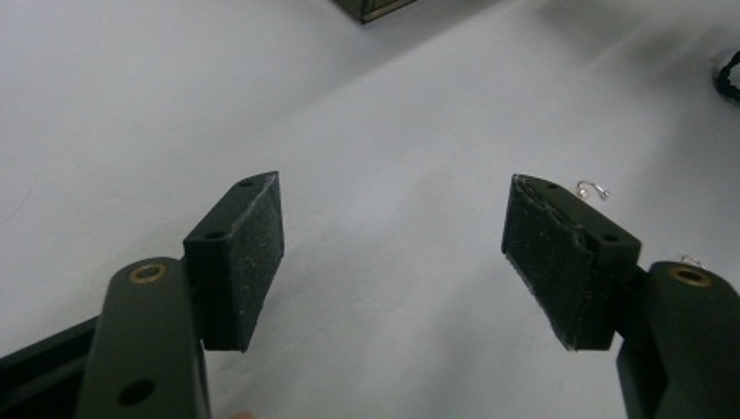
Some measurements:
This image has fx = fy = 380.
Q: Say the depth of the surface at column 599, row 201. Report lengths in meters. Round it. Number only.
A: 0.15
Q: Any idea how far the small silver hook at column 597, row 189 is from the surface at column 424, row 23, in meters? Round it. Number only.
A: 0.11
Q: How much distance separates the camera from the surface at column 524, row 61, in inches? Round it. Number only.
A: 7
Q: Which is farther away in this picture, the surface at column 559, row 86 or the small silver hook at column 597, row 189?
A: surface at column 559, row 86
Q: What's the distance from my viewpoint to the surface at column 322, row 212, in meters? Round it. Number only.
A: 0.13
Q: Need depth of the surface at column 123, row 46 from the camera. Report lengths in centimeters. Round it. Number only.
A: 15
